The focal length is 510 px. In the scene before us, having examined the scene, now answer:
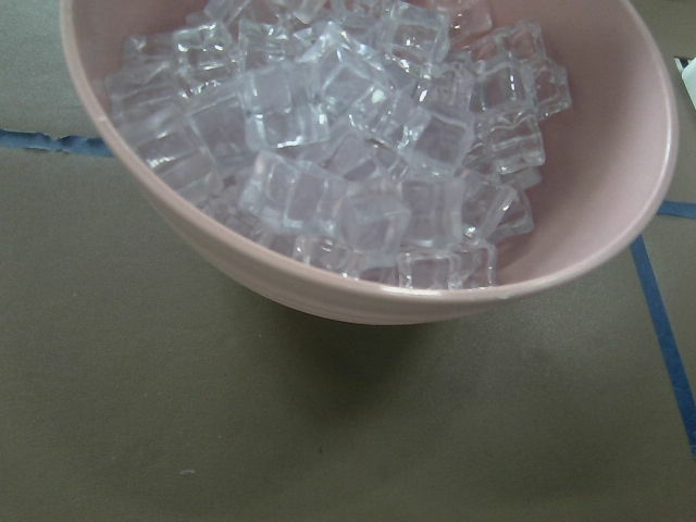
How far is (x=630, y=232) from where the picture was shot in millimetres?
146

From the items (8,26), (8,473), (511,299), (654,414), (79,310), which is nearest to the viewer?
(511,299)

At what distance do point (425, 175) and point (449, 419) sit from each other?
0.331 ft

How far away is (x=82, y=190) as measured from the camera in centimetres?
22.1

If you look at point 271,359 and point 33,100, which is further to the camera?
point 33,100

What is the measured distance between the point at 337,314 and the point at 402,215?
0.148ft

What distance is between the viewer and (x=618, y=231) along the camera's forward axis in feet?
0.496

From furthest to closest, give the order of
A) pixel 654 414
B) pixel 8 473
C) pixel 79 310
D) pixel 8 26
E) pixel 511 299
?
pixel 8 26 → pixel 654 414 → pixel 79 310 → pixel 8 473 → pixel 511 299

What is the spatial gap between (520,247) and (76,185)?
18.9cm

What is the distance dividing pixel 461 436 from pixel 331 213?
0.111 meters

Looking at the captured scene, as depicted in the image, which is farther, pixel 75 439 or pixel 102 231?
pixel 102 231

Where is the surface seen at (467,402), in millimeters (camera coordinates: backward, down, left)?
(-215, 59, -50)

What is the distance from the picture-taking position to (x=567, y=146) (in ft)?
0.683

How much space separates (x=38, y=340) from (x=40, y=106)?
0.377 ft

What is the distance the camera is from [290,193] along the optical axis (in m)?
0.162

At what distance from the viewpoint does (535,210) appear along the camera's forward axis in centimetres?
20.3

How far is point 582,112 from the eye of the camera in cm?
20.9

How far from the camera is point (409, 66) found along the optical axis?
0.207 m

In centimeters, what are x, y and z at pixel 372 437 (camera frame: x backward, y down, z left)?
(-20.1, 6.9, -1.0)

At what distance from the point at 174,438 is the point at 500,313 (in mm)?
150

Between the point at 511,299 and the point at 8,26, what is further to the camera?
the point at 8,26

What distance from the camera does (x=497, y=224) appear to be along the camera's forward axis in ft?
0.637

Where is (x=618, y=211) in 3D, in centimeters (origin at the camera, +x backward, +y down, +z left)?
(-16.7, -1.7, -8.9)
